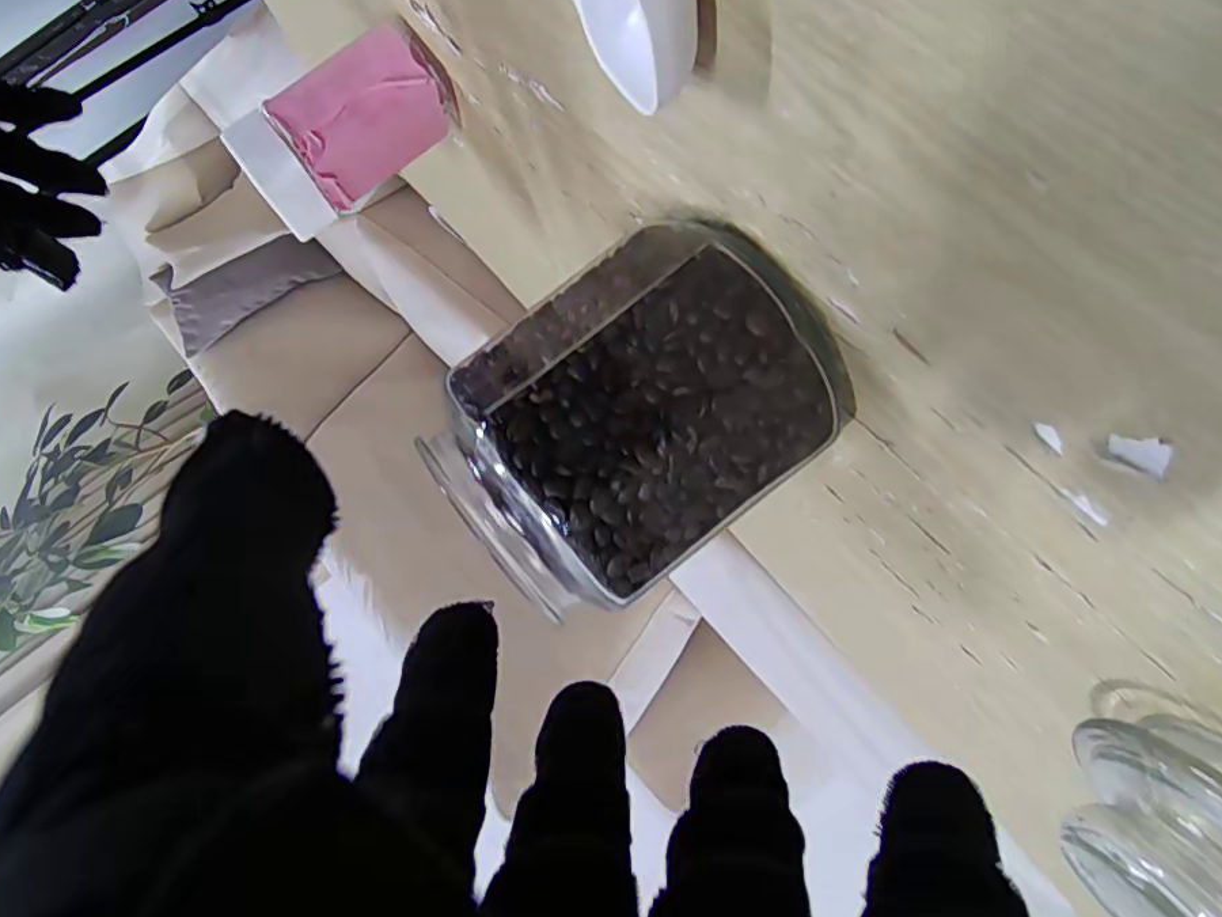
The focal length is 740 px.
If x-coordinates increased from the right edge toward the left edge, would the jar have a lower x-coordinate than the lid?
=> no
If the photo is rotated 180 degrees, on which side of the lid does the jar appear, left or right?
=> right
